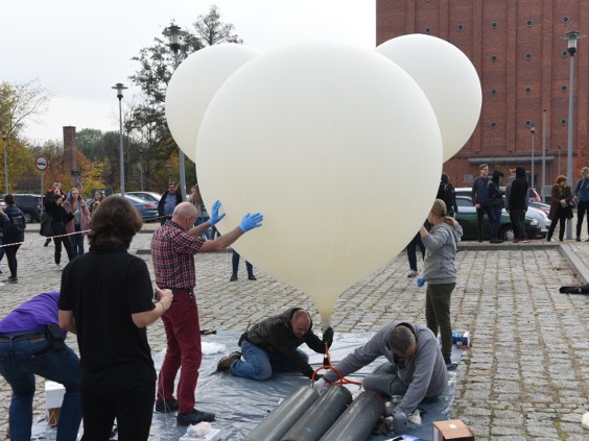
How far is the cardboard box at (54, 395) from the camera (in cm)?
519.9
